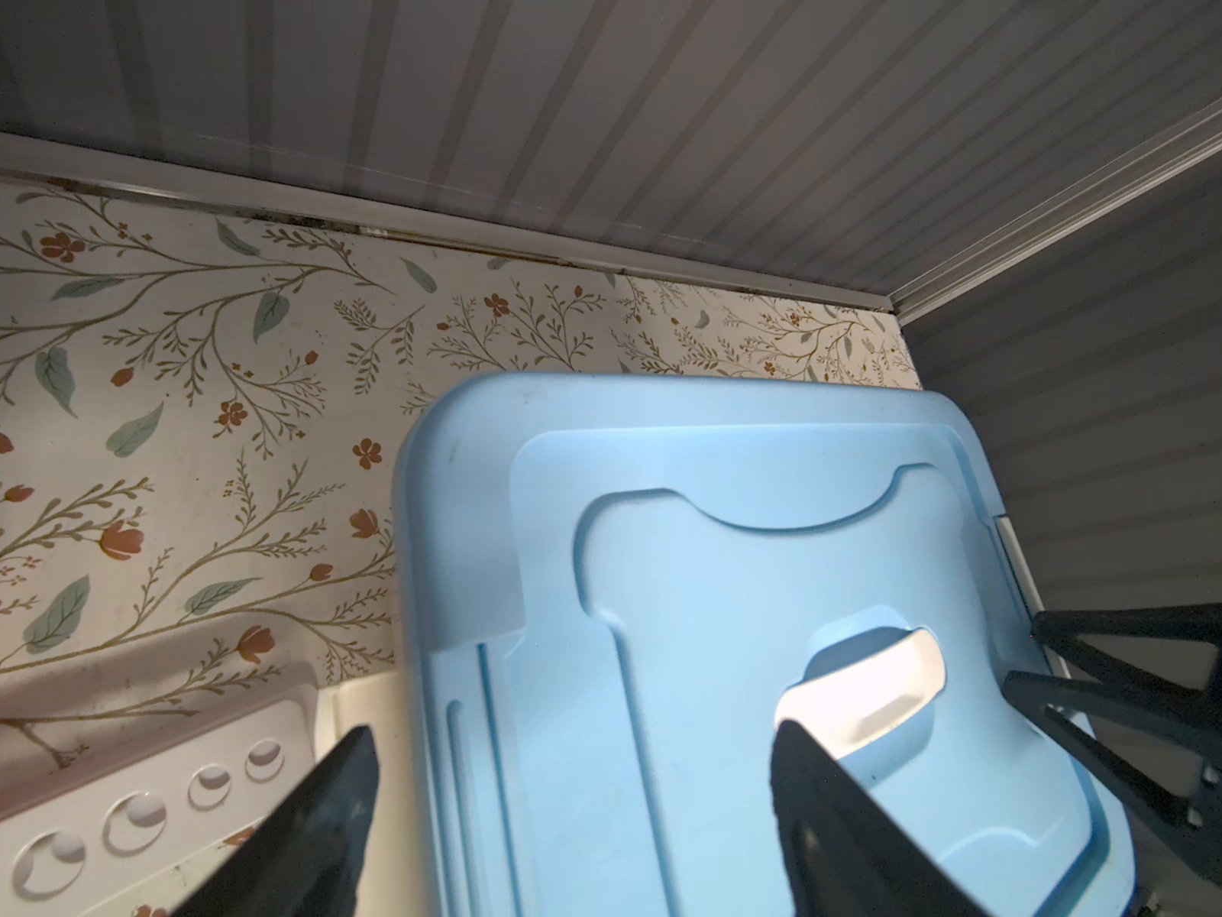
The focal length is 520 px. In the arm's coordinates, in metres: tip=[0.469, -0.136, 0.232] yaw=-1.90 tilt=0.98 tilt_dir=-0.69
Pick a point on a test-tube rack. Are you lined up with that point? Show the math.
Test-tube rack: pixel (172, 755)
Going straight down, the gripper lands at: (498, 744)
Offset right in the image ≈ -0.078 m
Offset up in the image ≈ -0.007 m
Image right, in the arm's axes = (cos(yaw), sin(yaw)) = (cos(-1.90), sin(-1.90)) = (-0.323, -0.946)
Image up, in the arm's axes = (-sin(yaw), cos(yaw)) = (0.946, -0.323)
Move = offset right × image right + offset up × image up = -0.078 × (-0.323, -0.946) + (-0.007) × (0.946, -0.323) = (0.019, 0.076) m
Target = tip + move = (0.469, -0.136) + (0.019, 0.076) = (0.488, -0.060) m
Distance to move = √(0.019² + 0.076²) = 0.078 m
Lined up (within 0.02 m)? 0.078 ≥ 0.02, so no
